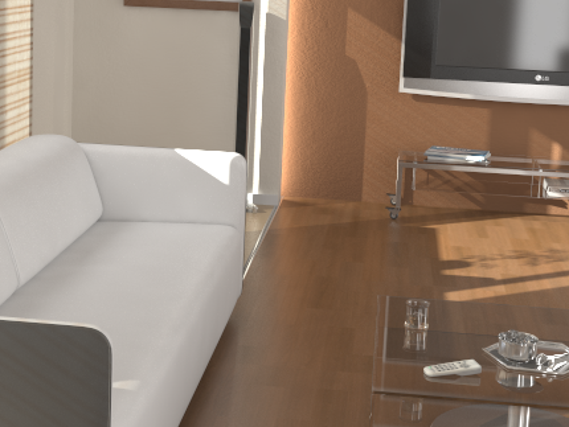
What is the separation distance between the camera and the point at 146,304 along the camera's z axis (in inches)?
141

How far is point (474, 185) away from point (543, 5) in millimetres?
1084

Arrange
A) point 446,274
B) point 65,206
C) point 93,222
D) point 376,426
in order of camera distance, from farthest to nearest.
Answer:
point 446,274 → point 93,222 → point 65,206 → point 376,426

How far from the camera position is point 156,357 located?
10.3 ft

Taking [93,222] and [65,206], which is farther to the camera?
[93,222]

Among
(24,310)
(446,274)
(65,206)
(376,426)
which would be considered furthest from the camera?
(446,274)

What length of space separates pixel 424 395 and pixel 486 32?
3831 millimetres

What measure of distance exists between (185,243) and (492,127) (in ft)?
9.95

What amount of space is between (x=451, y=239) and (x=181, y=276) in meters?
2.59

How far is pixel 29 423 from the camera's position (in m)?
2.54

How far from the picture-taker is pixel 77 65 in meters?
6.74

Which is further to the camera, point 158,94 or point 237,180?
point 158,94

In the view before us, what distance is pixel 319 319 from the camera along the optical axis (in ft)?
15.6

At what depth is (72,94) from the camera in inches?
267

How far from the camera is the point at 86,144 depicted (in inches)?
184

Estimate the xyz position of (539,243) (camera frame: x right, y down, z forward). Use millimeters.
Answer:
(1328, 156, 6173)

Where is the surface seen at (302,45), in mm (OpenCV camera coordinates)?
(104, -985, 6831)

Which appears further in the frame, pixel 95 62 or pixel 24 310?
pixel 95 62

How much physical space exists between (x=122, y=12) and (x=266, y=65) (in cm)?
88

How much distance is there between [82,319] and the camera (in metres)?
3.42

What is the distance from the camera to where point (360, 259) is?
5.69 metres

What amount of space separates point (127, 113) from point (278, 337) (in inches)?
104

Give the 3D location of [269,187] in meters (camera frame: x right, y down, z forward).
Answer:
(-0.09, -0.15, 6.78)
